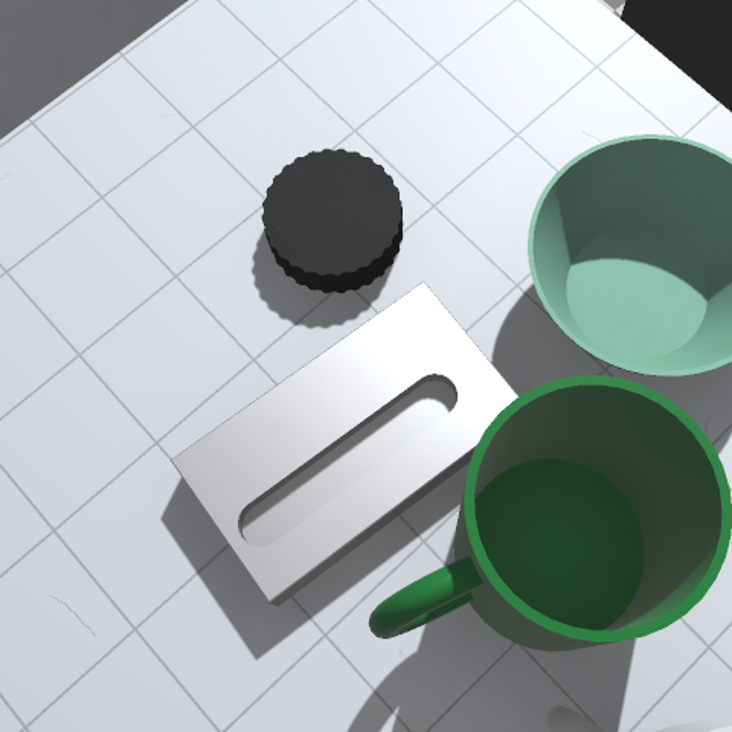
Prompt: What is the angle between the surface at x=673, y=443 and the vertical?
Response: 0 deg.

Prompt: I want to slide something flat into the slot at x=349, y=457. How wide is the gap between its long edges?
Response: 0.7 inches.

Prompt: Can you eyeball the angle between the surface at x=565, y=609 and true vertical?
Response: 90 deg.

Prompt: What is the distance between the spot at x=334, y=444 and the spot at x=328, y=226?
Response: 3.6 inches.

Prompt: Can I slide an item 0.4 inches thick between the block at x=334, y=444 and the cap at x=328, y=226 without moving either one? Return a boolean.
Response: True

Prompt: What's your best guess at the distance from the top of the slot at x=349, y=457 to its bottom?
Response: 0.4 inches.

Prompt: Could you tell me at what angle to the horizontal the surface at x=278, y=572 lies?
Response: 0 deg.

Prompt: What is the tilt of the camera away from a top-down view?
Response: 18 deg.

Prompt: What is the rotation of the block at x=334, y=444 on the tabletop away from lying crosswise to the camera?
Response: 36 deg.

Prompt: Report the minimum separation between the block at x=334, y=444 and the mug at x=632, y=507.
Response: 0.3 inches.

